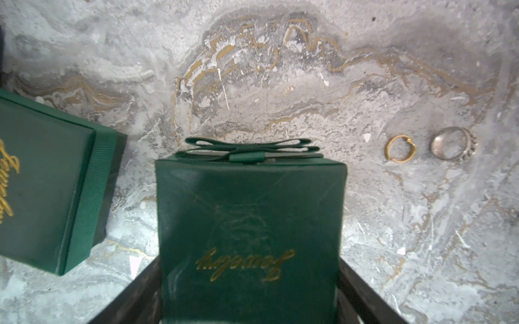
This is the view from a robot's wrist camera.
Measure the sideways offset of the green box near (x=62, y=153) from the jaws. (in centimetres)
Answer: left 10.4
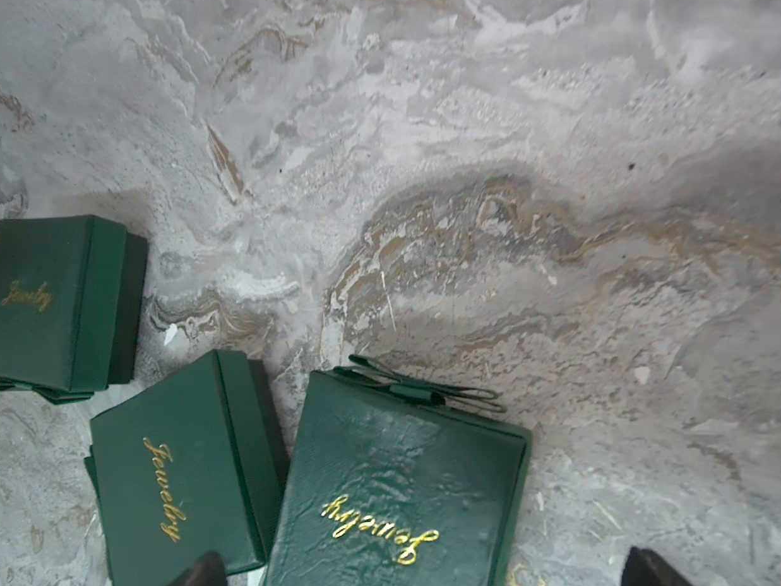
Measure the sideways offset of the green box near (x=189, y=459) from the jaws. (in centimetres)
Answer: left 10.6
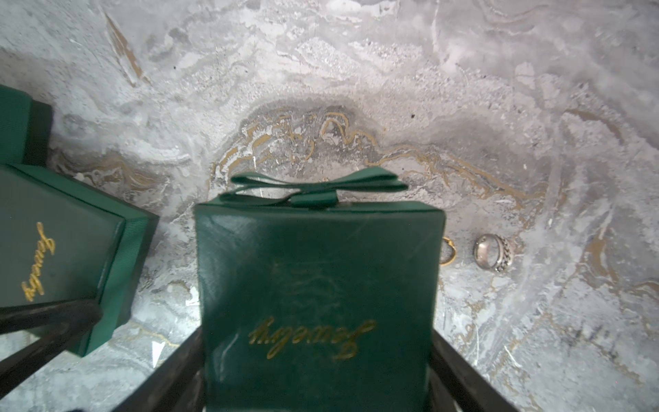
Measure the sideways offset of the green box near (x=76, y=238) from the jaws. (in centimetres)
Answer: left 14.2
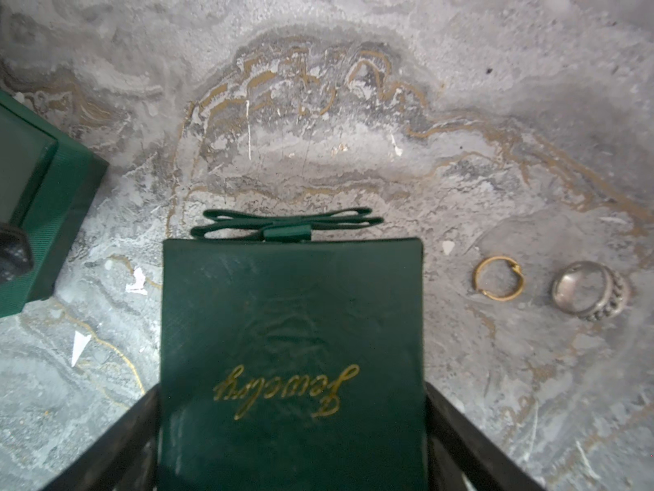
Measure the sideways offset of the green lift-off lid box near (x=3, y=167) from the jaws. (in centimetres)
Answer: left 12.4
